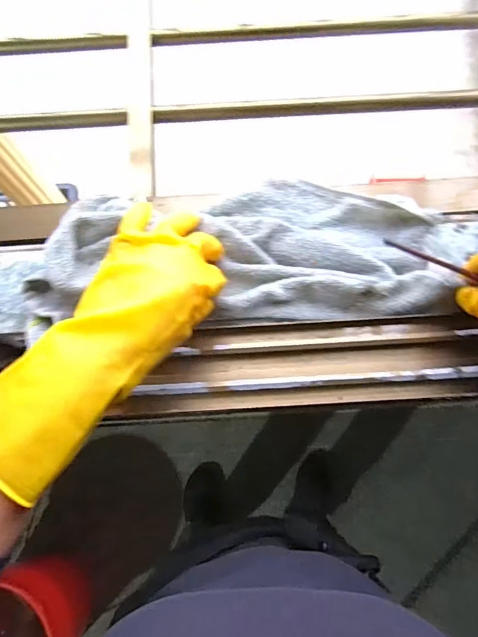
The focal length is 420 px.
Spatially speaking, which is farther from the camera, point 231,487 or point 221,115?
point 231,487

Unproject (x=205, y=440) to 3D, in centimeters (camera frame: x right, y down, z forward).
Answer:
(-10.5, 38.3, 131.9)

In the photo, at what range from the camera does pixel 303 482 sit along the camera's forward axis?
4.026ft

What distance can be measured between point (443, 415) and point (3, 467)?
4.112 ft

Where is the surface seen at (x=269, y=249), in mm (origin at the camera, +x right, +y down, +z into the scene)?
(30, -67, 409)

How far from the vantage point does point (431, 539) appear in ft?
4.13

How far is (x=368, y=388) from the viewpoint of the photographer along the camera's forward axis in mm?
363

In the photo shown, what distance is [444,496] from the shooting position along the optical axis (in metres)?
1.26

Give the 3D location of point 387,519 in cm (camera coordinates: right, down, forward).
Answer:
(44.9, 60.8, 127.2)

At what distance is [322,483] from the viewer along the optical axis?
1.23m

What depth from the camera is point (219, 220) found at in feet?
1.31

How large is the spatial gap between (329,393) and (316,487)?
966 mm

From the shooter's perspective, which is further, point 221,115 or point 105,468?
point 105,468

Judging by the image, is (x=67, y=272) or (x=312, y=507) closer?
(x=67, y=272)

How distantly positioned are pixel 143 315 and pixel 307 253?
0.608 feet

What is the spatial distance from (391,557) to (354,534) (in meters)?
0.14

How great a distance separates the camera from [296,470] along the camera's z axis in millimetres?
1252

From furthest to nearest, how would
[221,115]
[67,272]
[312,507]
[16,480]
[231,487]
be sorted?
[231,487], [312,507], [221,115], [67,272], [16,480]

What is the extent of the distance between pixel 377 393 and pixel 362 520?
3.510ft

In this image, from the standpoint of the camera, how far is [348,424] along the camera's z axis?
1252 mm

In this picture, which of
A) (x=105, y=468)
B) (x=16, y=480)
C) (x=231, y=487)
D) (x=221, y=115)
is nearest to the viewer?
(x=16, y=480)

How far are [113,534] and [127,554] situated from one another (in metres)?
0.08

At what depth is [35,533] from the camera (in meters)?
1.33
